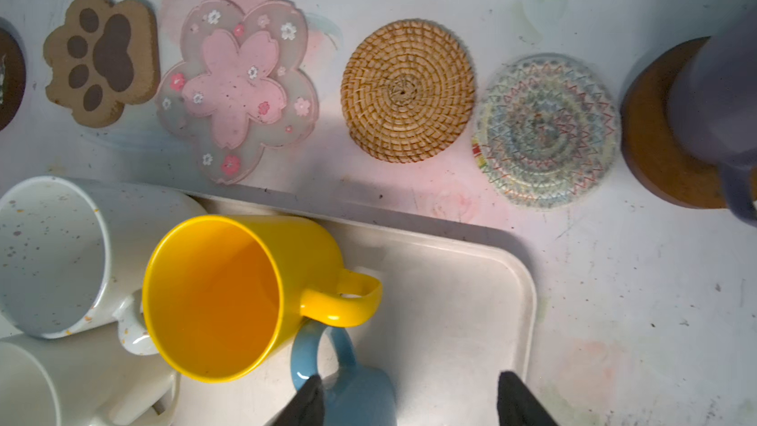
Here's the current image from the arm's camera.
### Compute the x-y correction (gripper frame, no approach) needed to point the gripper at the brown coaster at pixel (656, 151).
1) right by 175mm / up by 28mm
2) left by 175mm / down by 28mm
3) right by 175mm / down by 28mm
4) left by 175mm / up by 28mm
1

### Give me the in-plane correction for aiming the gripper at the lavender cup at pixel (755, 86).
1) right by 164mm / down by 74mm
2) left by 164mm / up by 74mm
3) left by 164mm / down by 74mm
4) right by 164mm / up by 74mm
4

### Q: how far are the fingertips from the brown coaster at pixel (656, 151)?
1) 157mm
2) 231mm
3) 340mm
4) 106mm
2

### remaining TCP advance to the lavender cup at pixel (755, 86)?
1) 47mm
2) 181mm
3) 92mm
3

